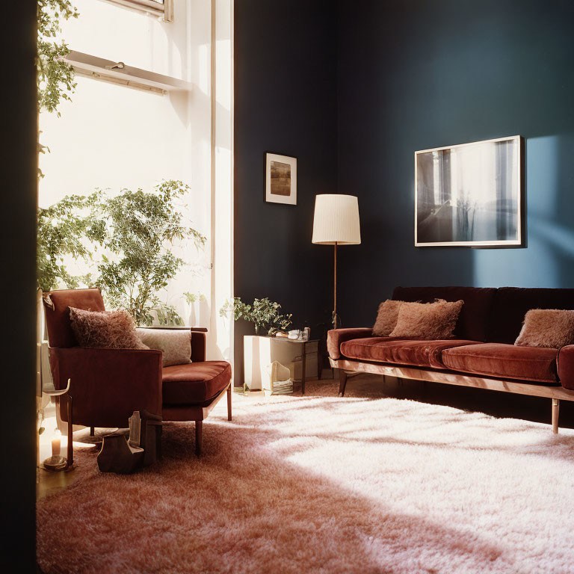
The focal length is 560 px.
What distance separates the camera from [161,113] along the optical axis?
4820 mm

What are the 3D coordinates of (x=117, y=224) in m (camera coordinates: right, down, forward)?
(-1.21, -0.45, 3.97)

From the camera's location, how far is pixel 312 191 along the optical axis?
541cm

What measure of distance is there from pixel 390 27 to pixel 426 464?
13.6 feet

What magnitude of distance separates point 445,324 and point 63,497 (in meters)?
2.91

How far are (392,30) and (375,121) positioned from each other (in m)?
0.83

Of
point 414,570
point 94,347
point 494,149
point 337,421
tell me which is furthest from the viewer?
point 494,149

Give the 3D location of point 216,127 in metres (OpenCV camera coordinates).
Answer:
(-0.61, -1.38, 4.79)

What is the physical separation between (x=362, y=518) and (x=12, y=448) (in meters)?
1.30

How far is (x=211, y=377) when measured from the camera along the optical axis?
2.89 metres

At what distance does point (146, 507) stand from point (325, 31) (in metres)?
4.85

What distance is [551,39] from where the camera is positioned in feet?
13.7

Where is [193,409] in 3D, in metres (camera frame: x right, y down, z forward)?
(-0.47, 0.62, 2.81)

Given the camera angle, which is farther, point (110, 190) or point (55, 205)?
point (110, 190)

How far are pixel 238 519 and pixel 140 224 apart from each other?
251 cm

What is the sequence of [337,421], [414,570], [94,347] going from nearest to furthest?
[414,570] < [94,347] < [337,421]

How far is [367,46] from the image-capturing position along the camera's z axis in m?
5.39

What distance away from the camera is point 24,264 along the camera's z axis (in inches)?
53.9

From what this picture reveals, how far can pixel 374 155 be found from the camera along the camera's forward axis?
17.5 feet

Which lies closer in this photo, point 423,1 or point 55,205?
point 55,205

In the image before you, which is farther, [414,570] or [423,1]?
[423,1]

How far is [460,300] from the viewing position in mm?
4309

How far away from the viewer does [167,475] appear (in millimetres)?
2564
